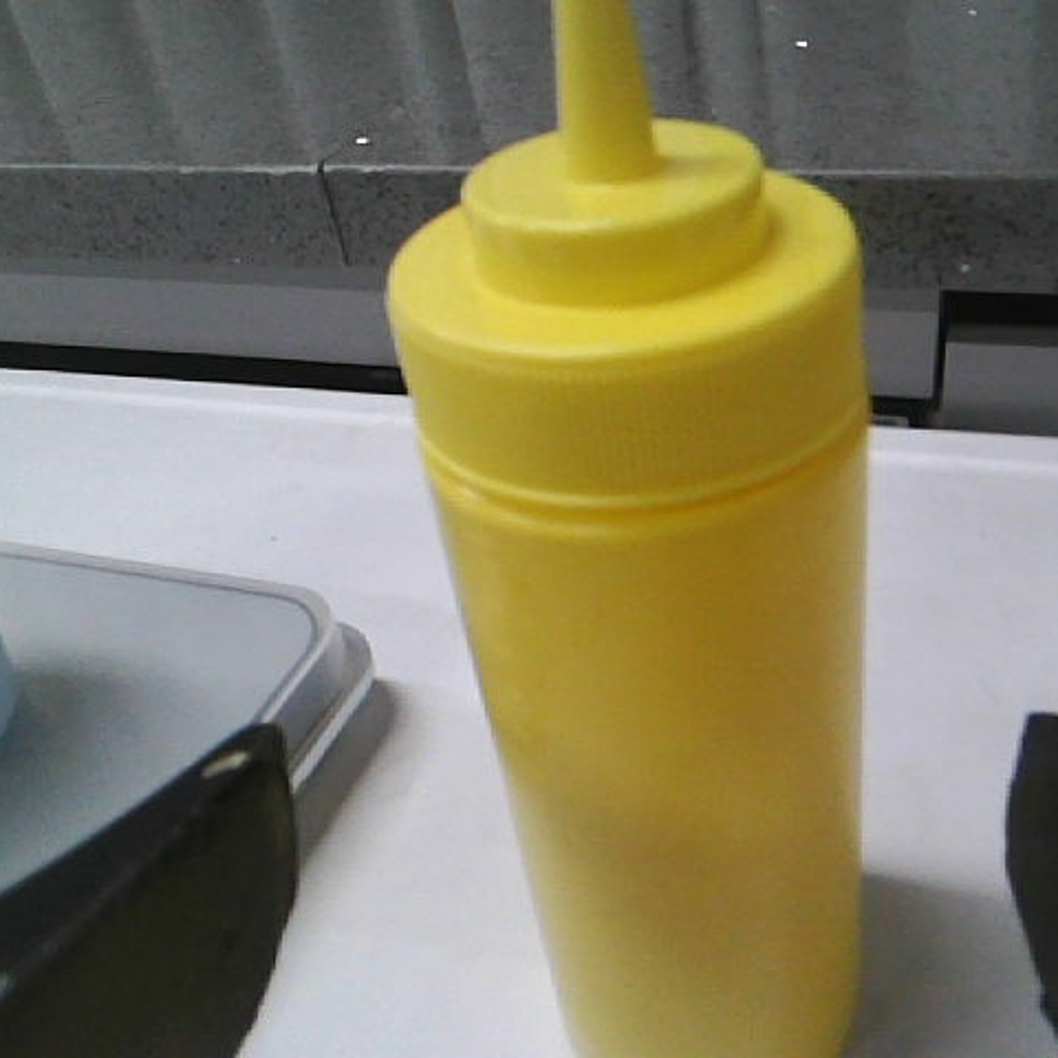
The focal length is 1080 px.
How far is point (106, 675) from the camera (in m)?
0.269
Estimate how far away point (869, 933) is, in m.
0.232
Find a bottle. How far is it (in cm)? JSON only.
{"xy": [627, 325], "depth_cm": 11.7}
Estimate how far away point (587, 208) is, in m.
0.120
